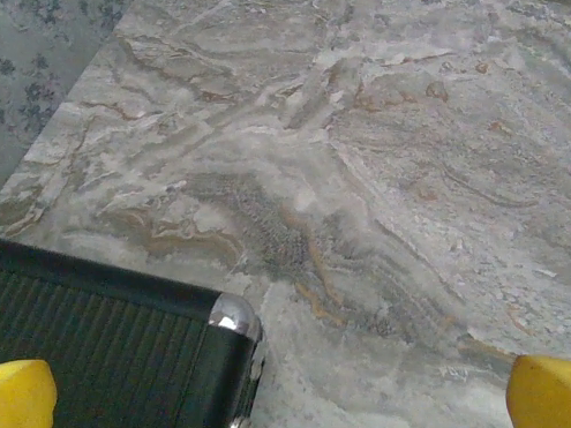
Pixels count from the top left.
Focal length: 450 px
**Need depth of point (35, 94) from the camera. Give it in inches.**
Roughly 13.0 inches.

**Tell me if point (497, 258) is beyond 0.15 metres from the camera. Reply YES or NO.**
YES.

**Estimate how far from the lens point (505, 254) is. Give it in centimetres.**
Roughly 22.7 centimetres.

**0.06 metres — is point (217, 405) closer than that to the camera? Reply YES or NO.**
NO.

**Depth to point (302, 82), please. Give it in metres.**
Roughly 0.291 metres.

